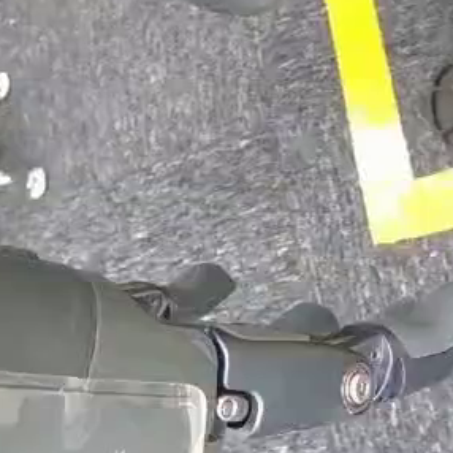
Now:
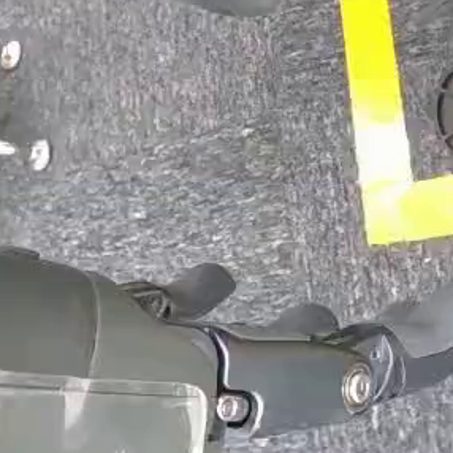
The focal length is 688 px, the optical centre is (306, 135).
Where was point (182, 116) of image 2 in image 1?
[178, 133]
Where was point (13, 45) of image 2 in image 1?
[1, 76]
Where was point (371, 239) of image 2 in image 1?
[376, 239]
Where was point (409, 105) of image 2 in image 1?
[403, 105]
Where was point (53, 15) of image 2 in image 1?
[40, 43]
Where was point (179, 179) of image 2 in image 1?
[180, 196]
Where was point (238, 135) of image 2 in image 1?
[236, 147]
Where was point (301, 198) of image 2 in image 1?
[304, 205]
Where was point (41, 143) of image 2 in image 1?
[37, 171]
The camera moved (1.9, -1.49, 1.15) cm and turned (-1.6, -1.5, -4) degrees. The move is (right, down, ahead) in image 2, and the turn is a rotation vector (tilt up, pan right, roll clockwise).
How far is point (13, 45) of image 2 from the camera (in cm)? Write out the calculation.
Match in image 1: (1, 76)
Lens distortion: small
With the camera's turn undone = (1, 76) rotated by (1.6, 1.5, 4) degrees = (27, 37)
Disparity in x = 27 - 13 = 14 px
Pixels from centre = 27 - 306 = -279 px
Depth = (focal length * move right - pixels from centre * move ahead) / disparity = (688 * 1.9 - (-279) * 1.15) / 14 = (1307.2 - (-320.85)) / 14 = 1628.05 / 14 = 116.3 cm
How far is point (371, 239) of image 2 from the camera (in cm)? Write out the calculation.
Match in image 1: (376, 239)
Lens distortion: small
With the camera's turn undone = (376, 239) rotated by (1.6, 1.5, 4) degrees = (387, 225)
Disparity in x = 387 - 371 = 16 px
Pixels from centre = 387 - 306 = 81 px
Depth = (focal length * move right - pixels from centre * move ahead) / disparity = (688 * 1.9 - 81 * 1.15) / 16 = (1307.2 - 93.15) / 16 = 1214.05 / 16 = 75.9 cm
